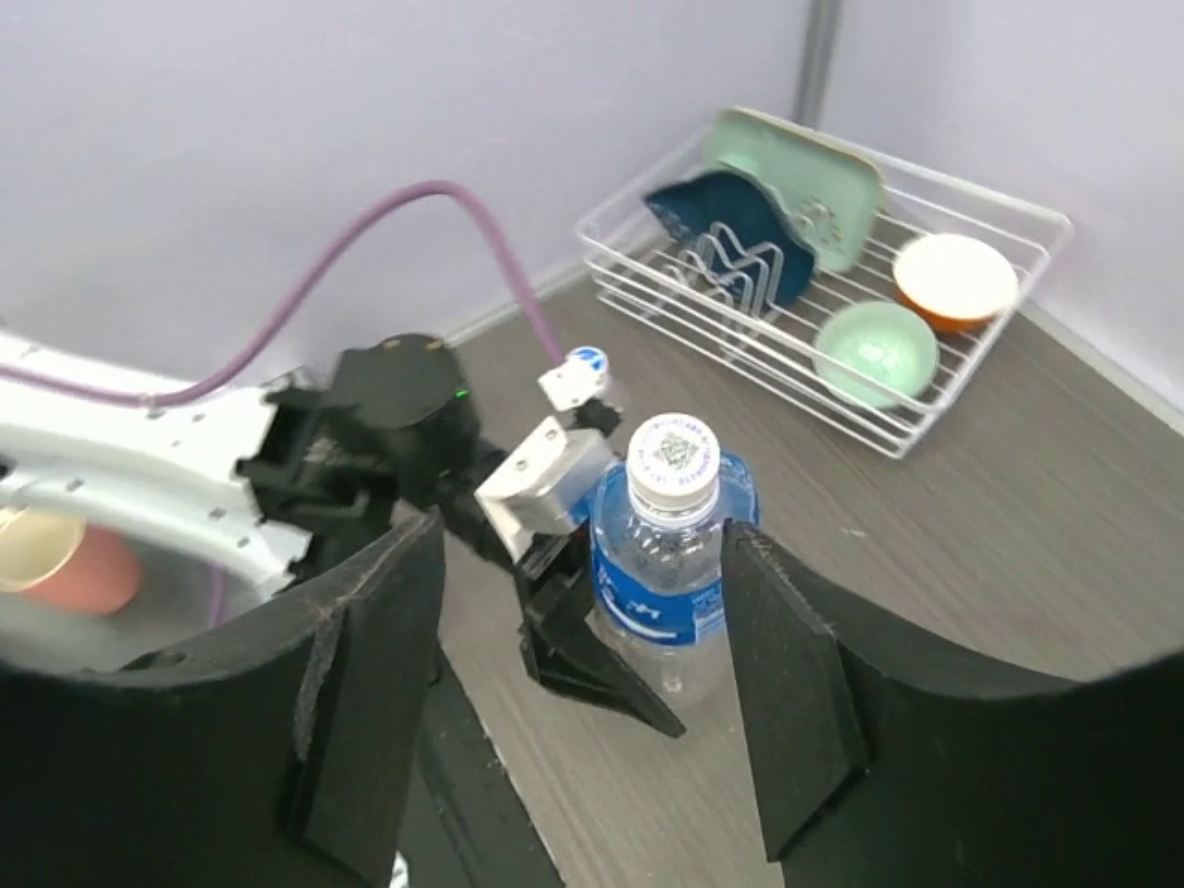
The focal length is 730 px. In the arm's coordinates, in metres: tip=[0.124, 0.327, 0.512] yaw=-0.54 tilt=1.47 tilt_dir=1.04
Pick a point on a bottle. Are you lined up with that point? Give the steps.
Bottle: pixel (663, 504)
Where the gripper would land, going straight down: (648, 826)
Error right in the image ~ 0.018 m
Error up in the image ~ 0.044 m
Image right, in the arm's axes = (cos(yaw), sin(yaw)) = (cos(-0.54), sin(-0.54)) = (0.858, -0.514)
Image up, in the arm's axes = (-sin(yaw), cos(yaw)) = (0.514, 0.858)
Move = error right * image right + error up * image up = 0.018 * (0.858, -0.514) + 0.044 * (0.514, 0.858) = (0.038, 0.028) m
New position = tip + move = (0.124, 0.327) + (0.038, 0.028) = (0.162, 0.355) m
Distance to move = sqrt(0.038**2 + 0.028**2) = 0.047 m
Lined up (within 0.02 m)? 0.047 >= 0.02, so no
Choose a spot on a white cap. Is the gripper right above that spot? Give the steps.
White cap: pixel (672, 467)
Where the gripper would land, going straight down: (648, 826)
Error right in the image ~ 0.022 m
Error up in the image ~ 0.051 m
Image right, in the arm's axes = (cos(yaw), sin(yaw)) = (cos(-0.54), sin(-0.54)) = (0.858, -0.514)
Image up, in the arm's axes = (-sin(yaw), cos(yaw)) = (0.514, 0.858)
Move = error right * image right + error up * image up = 0.022 * (0.858, -0.514) + 0.051 * (0.514, 0.858) = (0.045, 0.032) m
New position = tip + move = (0.124, 0.327) + (0.045, 0.032) = (0.169, 0.359) m
Distance to move = sqrt(0.045**2 + 0.032**2) = 0.055 m
Lined up (within 0.02 m)? 0.055 >= 0.02, so no
